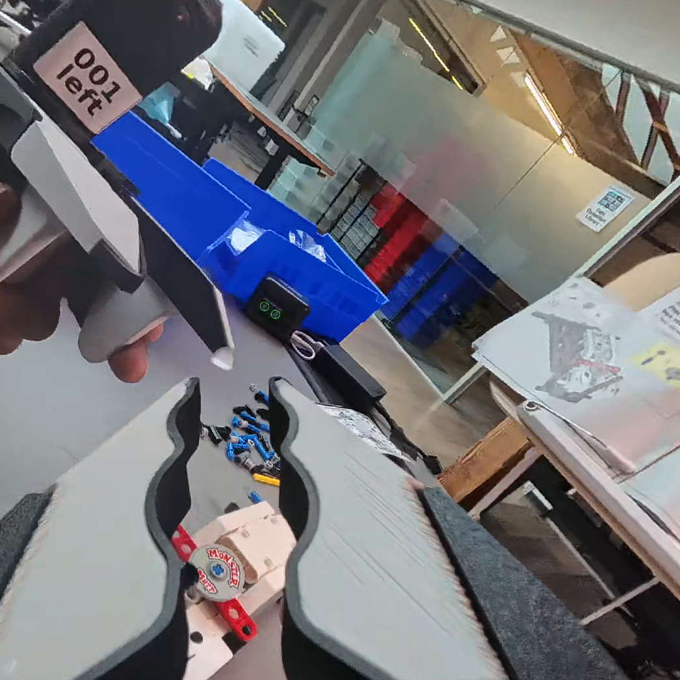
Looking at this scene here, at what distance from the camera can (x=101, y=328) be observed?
20.6cm

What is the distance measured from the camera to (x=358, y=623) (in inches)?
2.64

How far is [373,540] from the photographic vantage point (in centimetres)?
8.3

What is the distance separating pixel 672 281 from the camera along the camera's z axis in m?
0.60

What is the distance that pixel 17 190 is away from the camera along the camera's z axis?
6.79 inches

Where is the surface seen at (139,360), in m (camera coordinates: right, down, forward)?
(-0.094, 0.010, 0.231)

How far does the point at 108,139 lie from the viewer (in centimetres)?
67.0

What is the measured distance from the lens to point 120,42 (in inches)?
9.44

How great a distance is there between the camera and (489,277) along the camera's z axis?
4990 millimetres

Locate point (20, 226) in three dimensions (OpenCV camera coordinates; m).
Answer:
(-0.103, -0.036, 0.161)

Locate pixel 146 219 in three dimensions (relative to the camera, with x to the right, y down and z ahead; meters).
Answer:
(-0.079, -0.047, 0.212)

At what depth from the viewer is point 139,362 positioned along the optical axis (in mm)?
231
